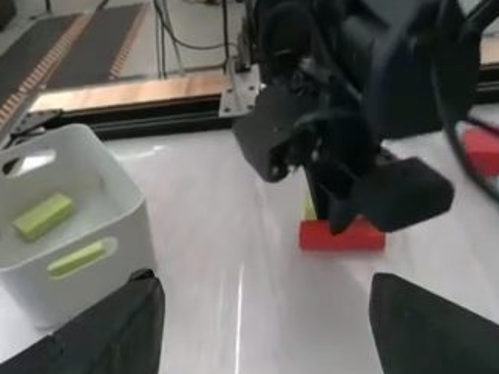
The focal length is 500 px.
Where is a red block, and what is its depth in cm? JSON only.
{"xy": [362, 238], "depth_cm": 43.6}
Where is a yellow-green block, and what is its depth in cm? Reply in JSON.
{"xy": [36, 223], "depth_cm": 52.0}
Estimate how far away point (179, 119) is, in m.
0.653
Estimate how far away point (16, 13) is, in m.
4.332
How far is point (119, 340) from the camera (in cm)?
7.4
